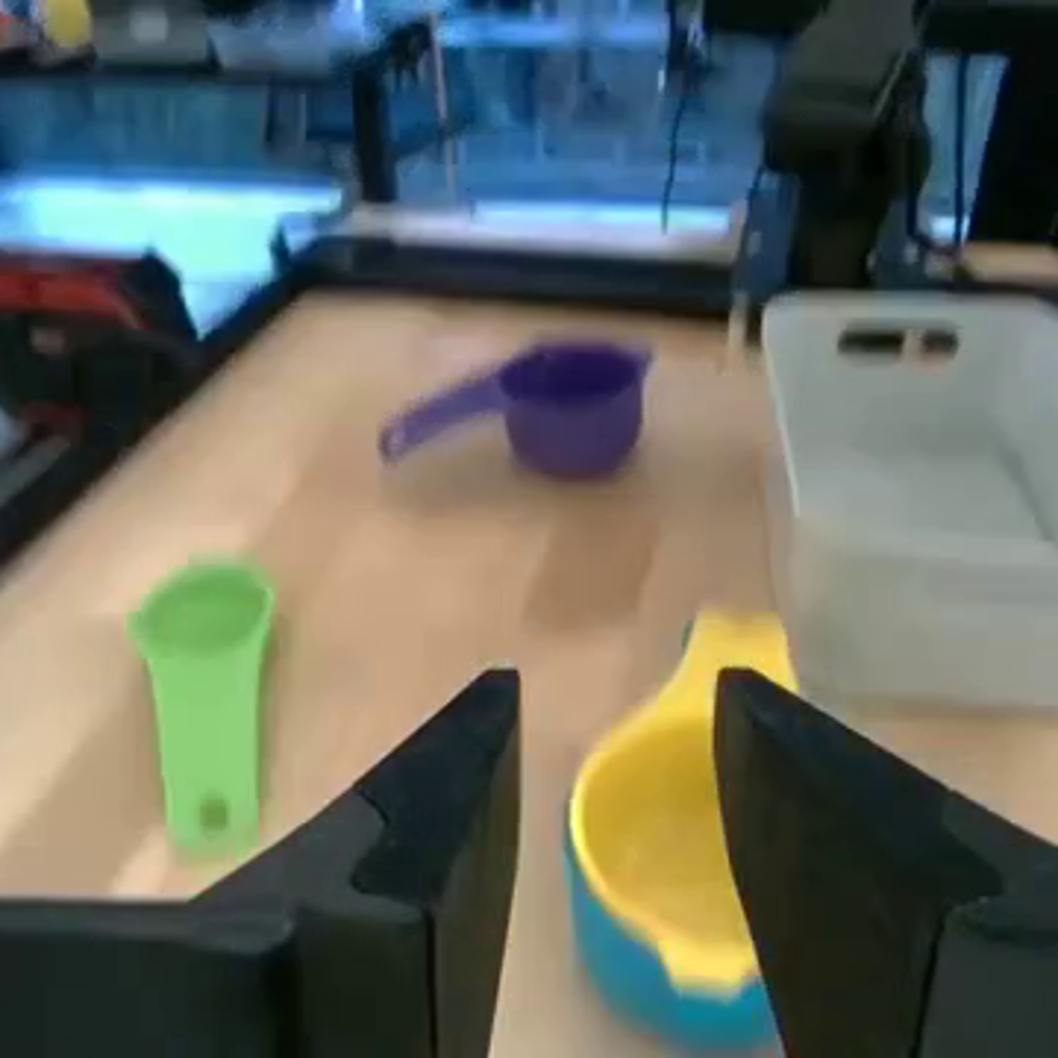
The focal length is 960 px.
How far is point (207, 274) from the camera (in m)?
3.01
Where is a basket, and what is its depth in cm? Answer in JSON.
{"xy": [983, 583], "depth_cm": 31.1}
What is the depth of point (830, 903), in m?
0.07
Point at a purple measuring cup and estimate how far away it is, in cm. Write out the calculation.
Pixel: (559, 392)
Opposite edges: (434, 395), (642, 415)
Span in pixels = √((642 - 434)² + (415 - 395)²) = 209 px
Real span ≈ 10.4 cm
Distance = focal length × real span / span in pixels = 960 × 10.4 / 209 = 47.8 cm
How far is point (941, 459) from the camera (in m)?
0.49
